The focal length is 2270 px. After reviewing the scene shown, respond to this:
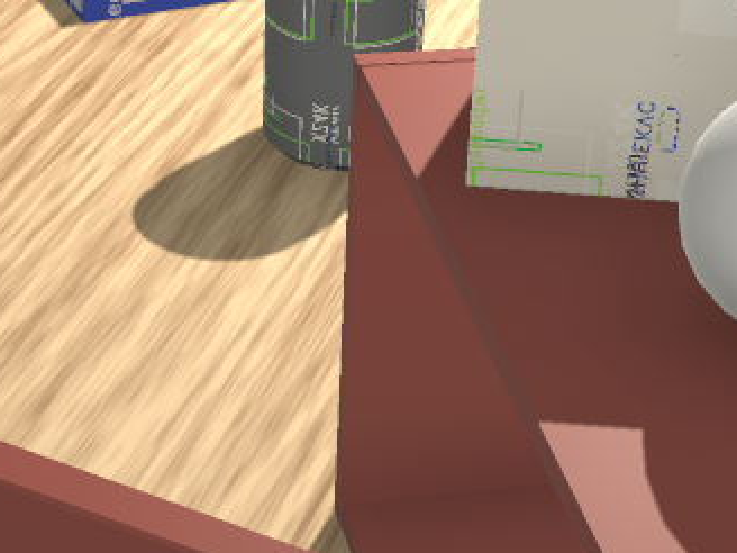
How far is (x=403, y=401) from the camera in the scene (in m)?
0.776

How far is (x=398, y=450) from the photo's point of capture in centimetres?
78.7

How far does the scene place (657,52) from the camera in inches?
24.28

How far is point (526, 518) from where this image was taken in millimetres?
791

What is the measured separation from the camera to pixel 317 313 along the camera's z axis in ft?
3.003
